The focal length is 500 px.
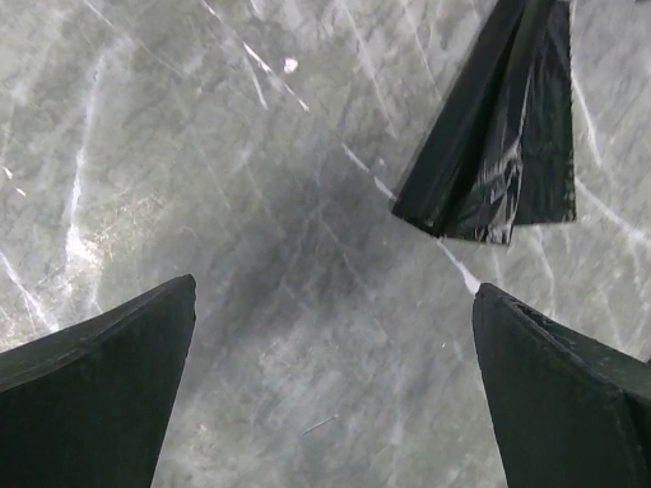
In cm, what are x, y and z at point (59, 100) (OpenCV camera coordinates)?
(-11.0, -6.0, 21.0)

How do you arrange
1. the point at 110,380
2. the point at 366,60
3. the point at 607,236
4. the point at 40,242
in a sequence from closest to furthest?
the point at 110,380
the point at 40,242
the point at 366,60
the point at 607,236

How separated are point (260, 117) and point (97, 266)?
0.096 meters

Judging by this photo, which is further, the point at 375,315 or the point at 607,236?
the point at 607,236

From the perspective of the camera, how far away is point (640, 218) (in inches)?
10.71

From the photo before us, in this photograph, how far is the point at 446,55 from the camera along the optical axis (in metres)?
0.243

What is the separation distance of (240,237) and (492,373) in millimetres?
135

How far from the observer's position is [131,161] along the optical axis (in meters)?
0.217

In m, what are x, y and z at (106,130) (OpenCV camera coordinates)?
(-0.093, -0.048, 0.215)

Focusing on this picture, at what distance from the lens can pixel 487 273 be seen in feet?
0.834

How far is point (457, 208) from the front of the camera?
22.8cm

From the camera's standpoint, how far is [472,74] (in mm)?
238

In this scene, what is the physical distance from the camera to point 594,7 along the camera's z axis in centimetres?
25.9

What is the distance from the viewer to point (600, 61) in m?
0.261

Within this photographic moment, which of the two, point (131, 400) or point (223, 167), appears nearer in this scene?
point (131, 400)

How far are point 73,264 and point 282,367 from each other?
101 millimetres

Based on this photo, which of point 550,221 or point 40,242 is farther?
point 550,221

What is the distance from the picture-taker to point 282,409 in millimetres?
237

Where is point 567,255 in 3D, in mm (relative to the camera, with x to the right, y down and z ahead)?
(132, 6, 264)

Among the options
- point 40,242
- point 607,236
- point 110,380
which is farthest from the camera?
point 607,236

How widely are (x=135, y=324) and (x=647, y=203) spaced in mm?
280

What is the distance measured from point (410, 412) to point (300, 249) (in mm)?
100

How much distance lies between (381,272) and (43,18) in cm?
18.2
